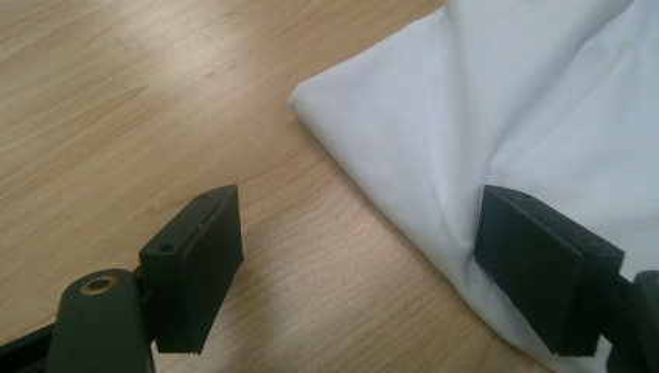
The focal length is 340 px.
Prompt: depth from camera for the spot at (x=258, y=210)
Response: About 11.5 centimetres.

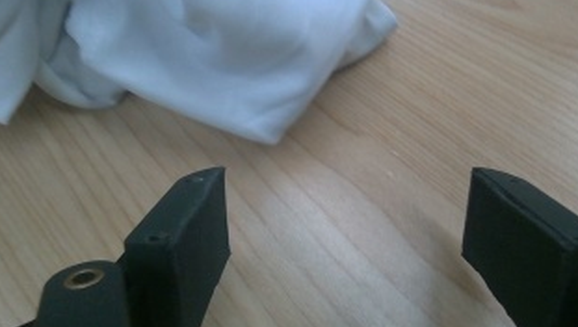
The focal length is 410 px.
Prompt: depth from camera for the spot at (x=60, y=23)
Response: About 13.6 centimetres.

